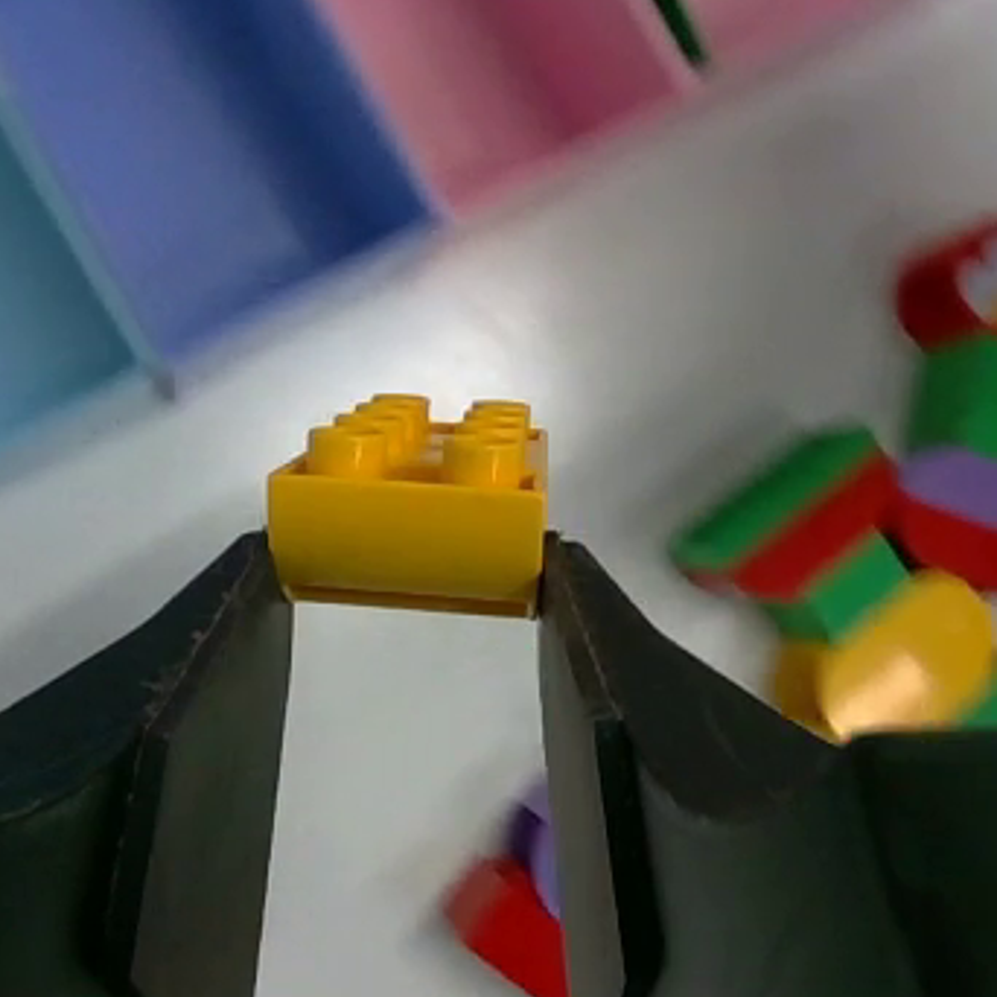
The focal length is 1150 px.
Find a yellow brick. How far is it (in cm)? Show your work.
Position in the image: (400, 511)
Opposite edges: (268, 490), (544, 512)
Apparent size = √((544 - 268)² + (512 - 490)²) = 277 px
Physical size ≈ 3.2 cm
Depth = focal length · physical size / apparent size = 1150 · 3.2 / 277 = 13.3 cm
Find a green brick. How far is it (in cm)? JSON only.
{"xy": [989, 389], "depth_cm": 34.7}
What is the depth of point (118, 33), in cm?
32.4
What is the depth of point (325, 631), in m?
0.322
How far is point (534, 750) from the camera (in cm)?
33.2
